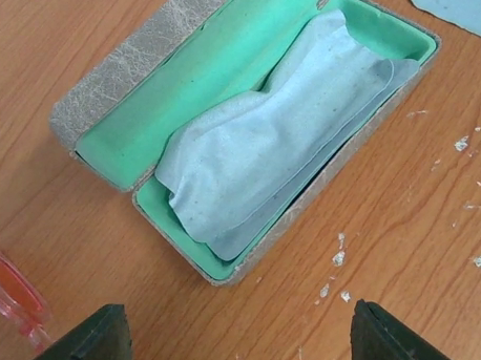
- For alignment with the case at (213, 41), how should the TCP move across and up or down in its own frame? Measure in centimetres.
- Move the gripper 1.2 centimetres to the left and 5.0 centimetres up.
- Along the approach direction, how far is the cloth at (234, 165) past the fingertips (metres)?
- That'd be 0.116 metres.
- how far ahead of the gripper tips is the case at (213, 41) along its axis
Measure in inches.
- About 5.2 inches, forward only.
